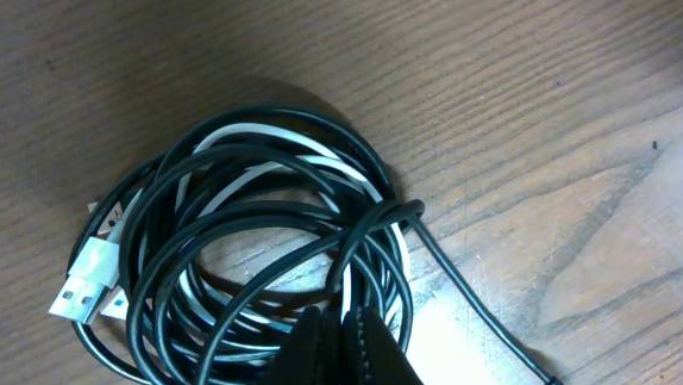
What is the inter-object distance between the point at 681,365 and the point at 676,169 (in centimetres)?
10.0

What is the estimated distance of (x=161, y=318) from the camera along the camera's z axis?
0.13m

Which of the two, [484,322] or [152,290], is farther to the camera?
[484,322]

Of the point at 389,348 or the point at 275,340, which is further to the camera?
the point at 275,340

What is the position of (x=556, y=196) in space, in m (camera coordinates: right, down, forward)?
(0.099, 0.002, 0.177)

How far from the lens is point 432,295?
0.562ft

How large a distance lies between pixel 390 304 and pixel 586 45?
0.14 m

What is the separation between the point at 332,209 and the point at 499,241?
0.260 ft

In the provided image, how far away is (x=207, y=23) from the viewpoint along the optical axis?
14.8cm

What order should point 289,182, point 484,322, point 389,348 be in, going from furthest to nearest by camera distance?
point 484,322, point 289,182, point 389,348

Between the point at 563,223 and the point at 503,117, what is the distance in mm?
58

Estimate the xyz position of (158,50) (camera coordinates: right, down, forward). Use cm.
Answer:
(-7.0, -5.4, 14.6)

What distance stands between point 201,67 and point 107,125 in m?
0.04

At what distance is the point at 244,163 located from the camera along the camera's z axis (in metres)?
0.14

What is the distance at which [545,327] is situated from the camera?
18.1 cm

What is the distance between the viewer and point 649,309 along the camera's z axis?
190 mm

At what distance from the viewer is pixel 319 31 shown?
0.15 meters

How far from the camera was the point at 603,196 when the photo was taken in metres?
0.18

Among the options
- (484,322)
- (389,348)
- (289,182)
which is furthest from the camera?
(484,322)

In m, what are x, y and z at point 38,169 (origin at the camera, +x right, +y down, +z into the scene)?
(-0.113, -0.008, 0.143)

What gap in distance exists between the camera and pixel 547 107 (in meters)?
0.17

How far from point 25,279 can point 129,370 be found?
0.05 meters

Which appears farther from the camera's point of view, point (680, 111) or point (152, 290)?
point (680, 111)
